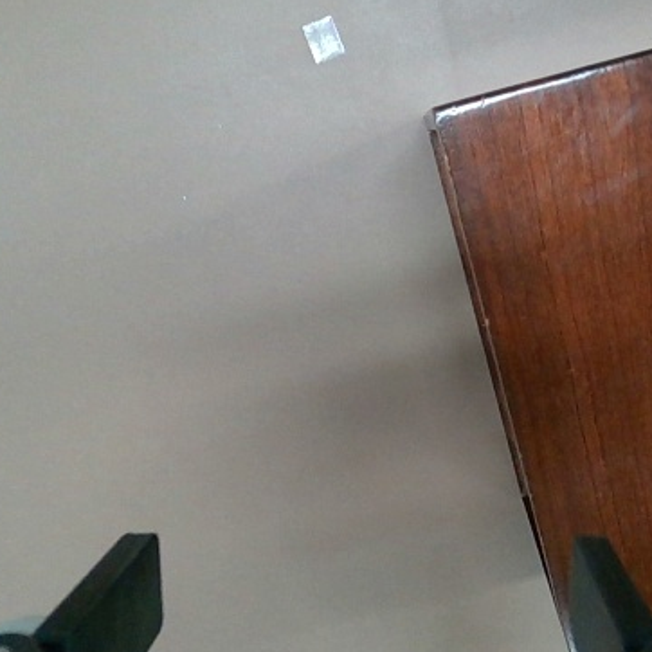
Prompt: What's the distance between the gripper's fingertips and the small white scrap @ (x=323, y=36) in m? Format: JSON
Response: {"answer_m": 0.439}

